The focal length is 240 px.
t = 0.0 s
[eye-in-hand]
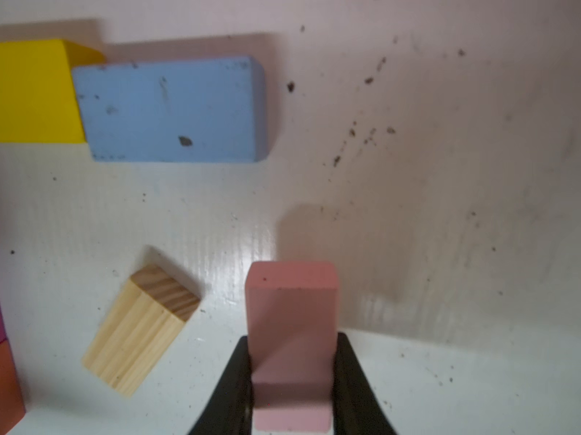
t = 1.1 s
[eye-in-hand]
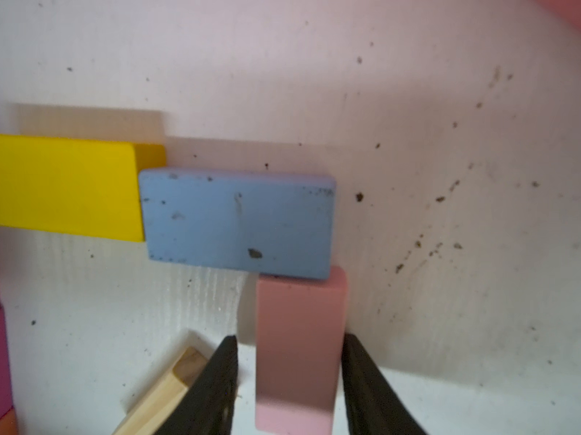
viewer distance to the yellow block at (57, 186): 0.08 metres
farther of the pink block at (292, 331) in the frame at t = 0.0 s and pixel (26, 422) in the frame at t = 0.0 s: pixel (26, 422) in the frame at t = 0.0 s
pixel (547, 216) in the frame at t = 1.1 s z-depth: 0.08 metres
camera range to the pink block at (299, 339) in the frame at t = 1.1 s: 0.08 metres
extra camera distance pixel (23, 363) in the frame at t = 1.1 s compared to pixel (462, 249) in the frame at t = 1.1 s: 0.03 metres
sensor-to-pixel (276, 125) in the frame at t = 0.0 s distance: 0.09 metres
